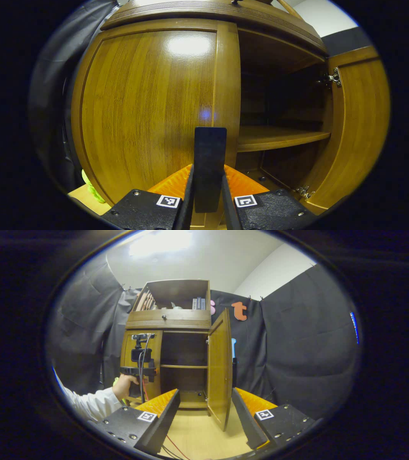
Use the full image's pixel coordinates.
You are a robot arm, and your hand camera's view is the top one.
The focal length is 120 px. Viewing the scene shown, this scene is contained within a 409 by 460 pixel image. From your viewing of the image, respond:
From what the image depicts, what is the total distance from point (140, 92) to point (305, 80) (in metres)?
0.40

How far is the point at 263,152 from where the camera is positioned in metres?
0.53

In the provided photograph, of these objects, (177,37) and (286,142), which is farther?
(286,142)

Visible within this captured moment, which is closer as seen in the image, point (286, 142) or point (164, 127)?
point (164, 127)

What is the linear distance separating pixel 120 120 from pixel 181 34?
15.0 cm

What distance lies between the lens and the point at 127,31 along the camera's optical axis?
11.8 cm

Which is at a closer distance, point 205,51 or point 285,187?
point 205,51

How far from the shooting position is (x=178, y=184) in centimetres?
8.8

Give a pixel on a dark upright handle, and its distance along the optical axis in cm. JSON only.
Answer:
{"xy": [210, 161], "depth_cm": 10.2}

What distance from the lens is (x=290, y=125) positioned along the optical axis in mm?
339

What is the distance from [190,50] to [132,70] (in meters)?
0.08

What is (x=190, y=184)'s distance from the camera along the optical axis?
0.09 m

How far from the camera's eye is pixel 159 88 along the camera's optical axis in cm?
12.8

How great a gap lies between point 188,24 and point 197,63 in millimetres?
79

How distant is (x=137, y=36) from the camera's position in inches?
4.83

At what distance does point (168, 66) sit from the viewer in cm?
12.9

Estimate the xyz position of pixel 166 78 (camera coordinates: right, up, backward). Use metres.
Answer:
(-0.044, 0.046, -0.129)

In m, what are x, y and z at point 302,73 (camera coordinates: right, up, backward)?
(0.299, 0.140, -0.264)
